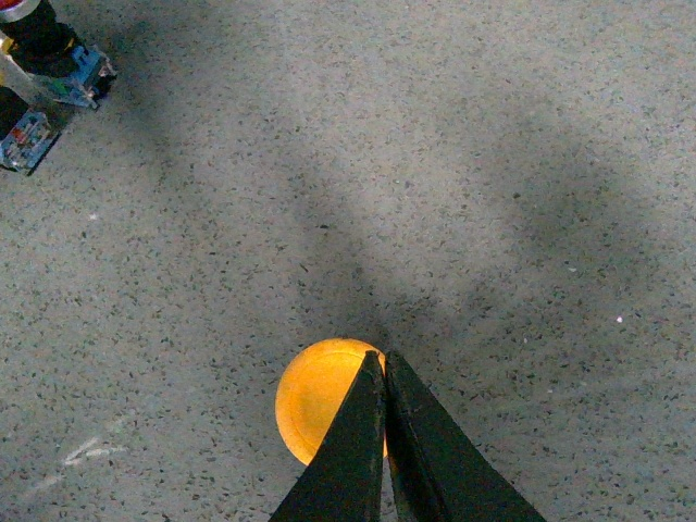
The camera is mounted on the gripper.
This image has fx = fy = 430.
### What's the 3D distance the point at 608,16 to the point at 588,498?
0.267 m.

### Of the two, the point at 321,16 and the point at 415,352, which one is farther back?
The point at 321,16.

### distance camera the point at 255,386
0.194 m.

### camera to the point at 500,220 distance pls
0.213 m.

### Which has the larger distance to the camera, the point at 608,16 or the point at 588,498?
The point at 608,16.

